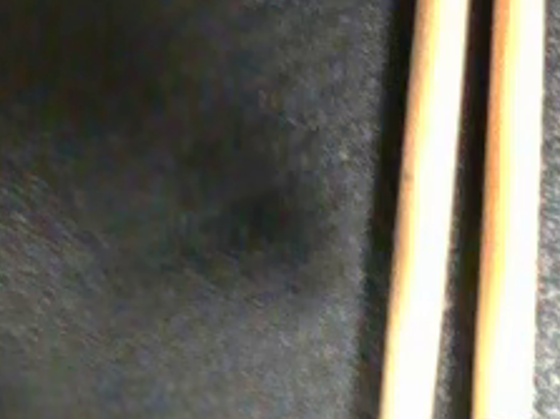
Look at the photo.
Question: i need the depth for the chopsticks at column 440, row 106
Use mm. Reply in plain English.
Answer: Roughly 109mm.

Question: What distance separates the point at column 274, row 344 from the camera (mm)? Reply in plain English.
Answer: Roughly 122mm from the viewpoint.

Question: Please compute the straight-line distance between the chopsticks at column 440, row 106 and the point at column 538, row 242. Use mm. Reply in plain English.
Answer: I'd say 25mm.

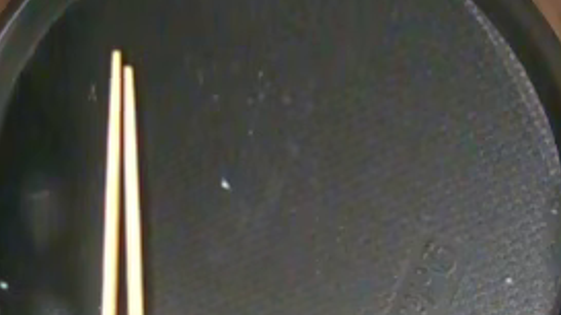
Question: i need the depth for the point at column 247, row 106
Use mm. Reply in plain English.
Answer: Roughly 353mm.

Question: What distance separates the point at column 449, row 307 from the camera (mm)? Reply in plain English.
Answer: Roughly 315mm from the viewpoint.

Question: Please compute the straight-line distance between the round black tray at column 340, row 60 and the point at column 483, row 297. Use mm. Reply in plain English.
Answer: I'd say 134mm.

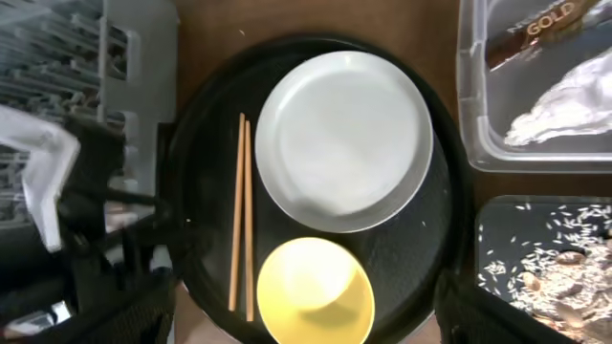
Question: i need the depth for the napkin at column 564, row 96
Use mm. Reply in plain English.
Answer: Roughly 243mm.

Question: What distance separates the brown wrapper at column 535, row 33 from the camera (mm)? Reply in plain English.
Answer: Roughly 246mm from the viewpoint.

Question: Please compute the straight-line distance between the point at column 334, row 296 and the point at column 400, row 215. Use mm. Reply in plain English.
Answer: I'd say 114mm.

